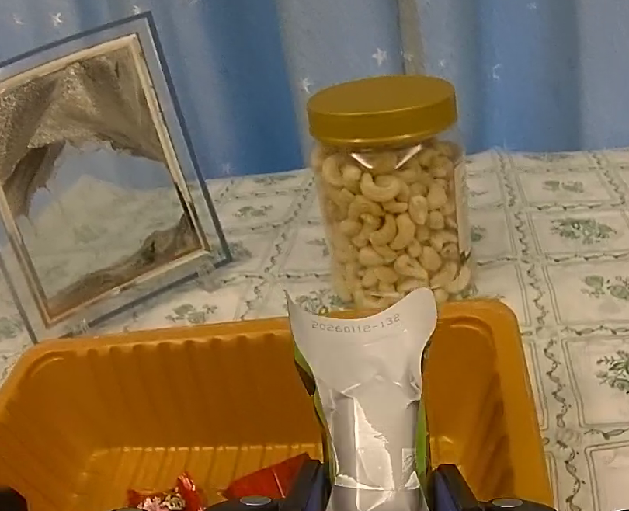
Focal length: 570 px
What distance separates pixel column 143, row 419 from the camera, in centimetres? 30.9 cm.
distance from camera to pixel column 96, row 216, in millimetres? 426 mm.
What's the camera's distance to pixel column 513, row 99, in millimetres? 635 mm.
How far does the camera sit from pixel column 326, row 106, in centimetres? 35.2 cm.
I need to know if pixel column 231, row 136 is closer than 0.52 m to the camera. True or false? False.
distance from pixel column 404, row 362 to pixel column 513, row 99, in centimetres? 58.1 cm.
